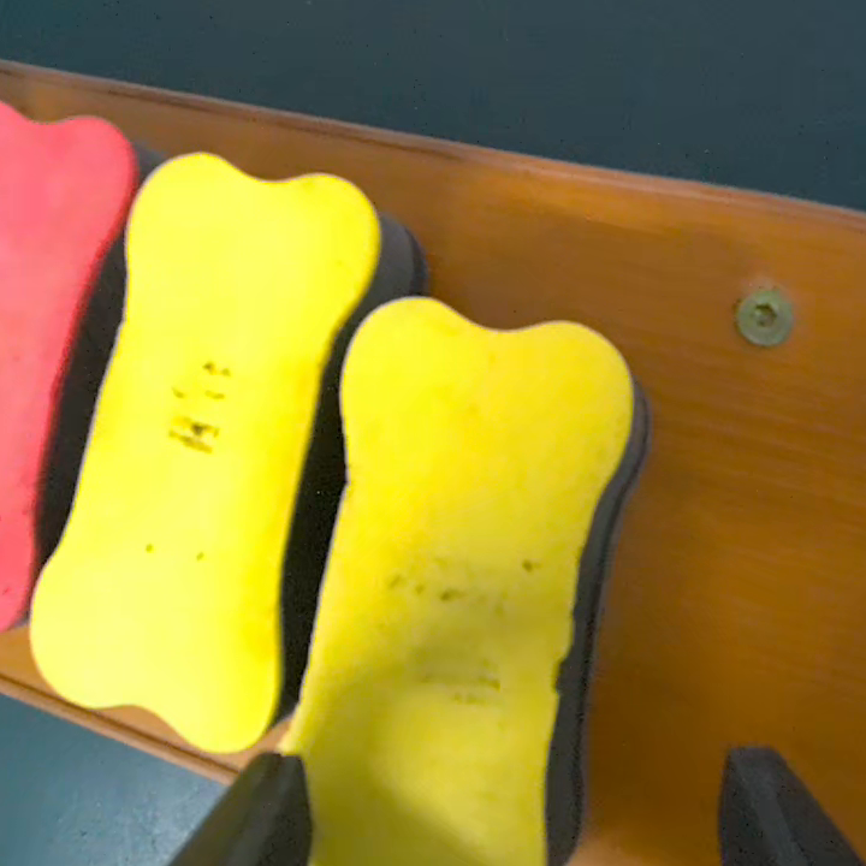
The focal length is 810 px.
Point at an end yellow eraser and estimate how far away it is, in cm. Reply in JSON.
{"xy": [466, 597], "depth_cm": 9.6}
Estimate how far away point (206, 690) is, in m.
0.104
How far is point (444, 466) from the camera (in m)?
0.100
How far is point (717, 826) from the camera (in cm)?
10.7
